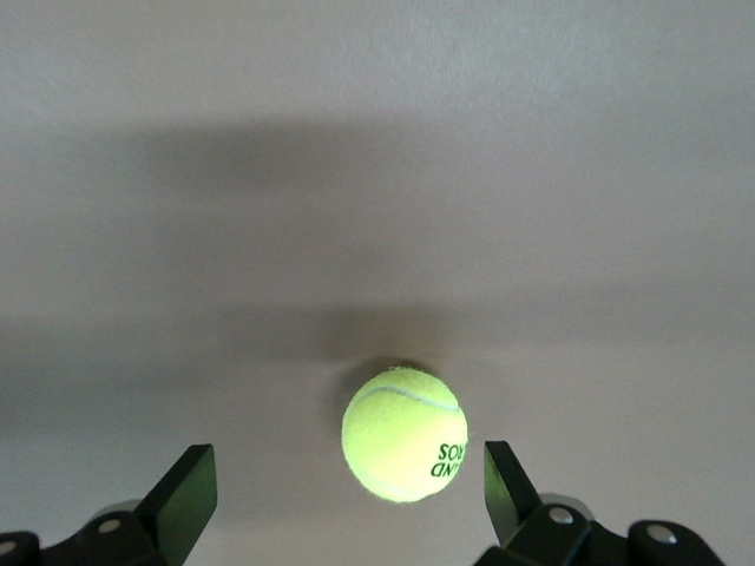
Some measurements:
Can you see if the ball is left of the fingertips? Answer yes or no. No
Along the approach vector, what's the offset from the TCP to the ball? 6.1 centimeters
